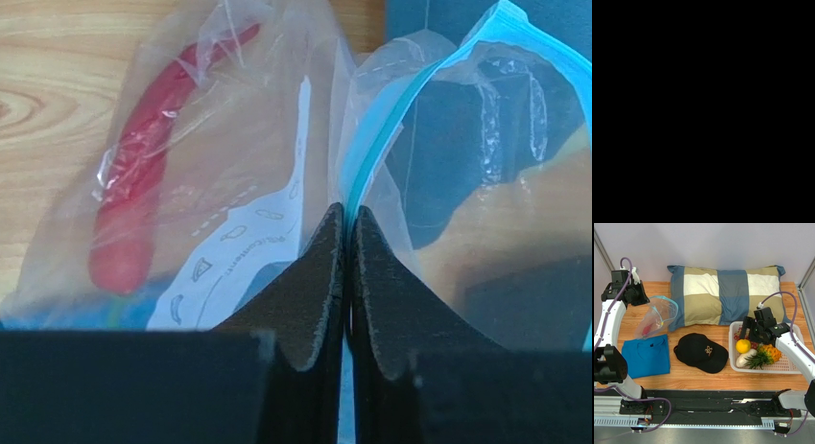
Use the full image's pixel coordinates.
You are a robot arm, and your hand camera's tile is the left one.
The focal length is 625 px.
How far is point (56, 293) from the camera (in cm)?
33.0
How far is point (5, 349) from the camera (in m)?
0.033
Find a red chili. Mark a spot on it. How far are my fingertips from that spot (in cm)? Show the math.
Where the fingertips would meet: at (349, 221), depth: about 14.9 cm
Red chili: at (142, 165), depth: about 33.4 cm
Forward = object depth - fingertip depth = 33.4 - 14.9 = 18.5 cm
Right of the fingertips: about -11.2 cm
Down from the fingertips: about -0.6 cm
Distance = sqrt(forward^2 + right^2 + down^2) = sqrt(18.5^2 + (-11.2)^2 + (-0.6)^2) = 21.6 cm
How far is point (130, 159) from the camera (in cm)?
33.3
